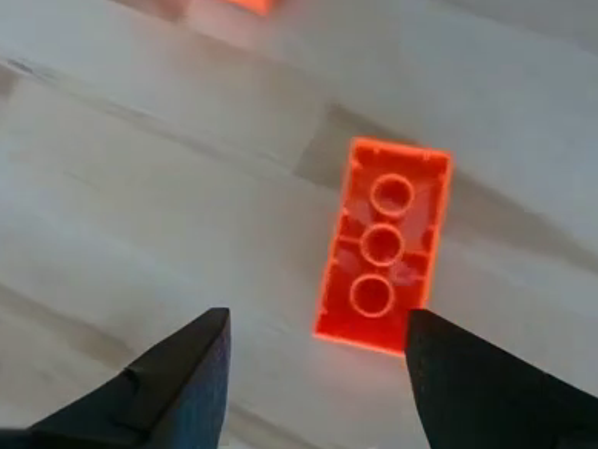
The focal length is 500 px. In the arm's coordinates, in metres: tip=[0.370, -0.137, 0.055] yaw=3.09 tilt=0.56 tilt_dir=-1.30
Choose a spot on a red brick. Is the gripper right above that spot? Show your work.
Red brick: at (385, 243)
Where the gripper would land: (344, 335)
Error right in the image ≈ 0.014 m
Error up in the image ≈ 0.028 m
Image right, in the arm's axes = (cos(yaw), sin(yaw)) = (cos(3.09), sin(3.09)) = (-0.999, 0.052)
Image up, in the arm's axes = (-sin(yaw), cos(yaw)) = (-0.052, -0.999)
Move = error right · image right + error up · image up = 0.014 · (-0.999, 0.052) + 0.028 · (-0.052, -0.999) = (-0.015, -0.027) m
New position = tip + move = (0.370, -0.137) + (-0.015, -0.027) = (0.355, -0.164) m
Length of the move = √((-0.015)² + (-0.027)²) = 0.031 m
Lined up (within 0.02 m)? 0.031 ≥ 0.02, so no
